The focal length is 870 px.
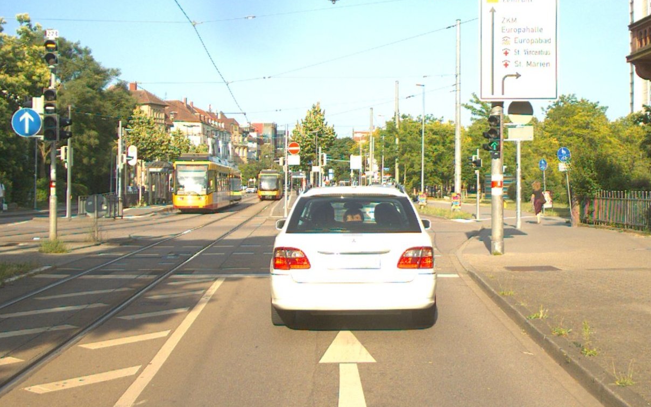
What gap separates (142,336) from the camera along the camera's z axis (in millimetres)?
9089

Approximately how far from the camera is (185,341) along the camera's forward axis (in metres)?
8.84

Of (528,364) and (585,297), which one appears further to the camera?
(585,297)

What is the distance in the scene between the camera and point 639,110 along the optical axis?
2245 inches

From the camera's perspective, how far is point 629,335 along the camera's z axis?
792cm

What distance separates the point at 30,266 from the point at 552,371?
11.1m

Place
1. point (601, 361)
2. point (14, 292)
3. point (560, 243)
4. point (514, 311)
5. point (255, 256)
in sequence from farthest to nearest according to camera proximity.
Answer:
point (560, 243), point (255, 256), point (14, 292), point (514, 311), point (601, 361)

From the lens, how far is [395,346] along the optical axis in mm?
8375

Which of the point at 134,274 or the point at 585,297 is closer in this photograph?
the point at 585,297

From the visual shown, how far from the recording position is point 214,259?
18.5 metres

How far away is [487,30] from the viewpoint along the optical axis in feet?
63.9

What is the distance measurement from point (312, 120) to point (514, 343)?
4903 centimetres

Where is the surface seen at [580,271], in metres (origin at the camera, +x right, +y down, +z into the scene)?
(4.18, 1.07, 14.02)

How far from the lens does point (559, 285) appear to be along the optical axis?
12029mm

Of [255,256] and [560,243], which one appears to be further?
[560,243]

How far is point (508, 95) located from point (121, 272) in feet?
30.3

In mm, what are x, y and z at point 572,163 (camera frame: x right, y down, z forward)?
(10053, -1529, 34772)

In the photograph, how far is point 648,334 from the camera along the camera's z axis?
815cm

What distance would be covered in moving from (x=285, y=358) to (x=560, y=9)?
1409 centimetres

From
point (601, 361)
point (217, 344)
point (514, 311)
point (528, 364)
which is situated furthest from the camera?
point (514, 311)

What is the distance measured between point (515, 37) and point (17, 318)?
42.3 feet

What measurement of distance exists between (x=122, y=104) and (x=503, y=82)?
206ft

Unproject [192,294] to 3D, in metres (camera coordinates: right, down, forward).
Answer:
(-1.86, 1.21, 12.44)
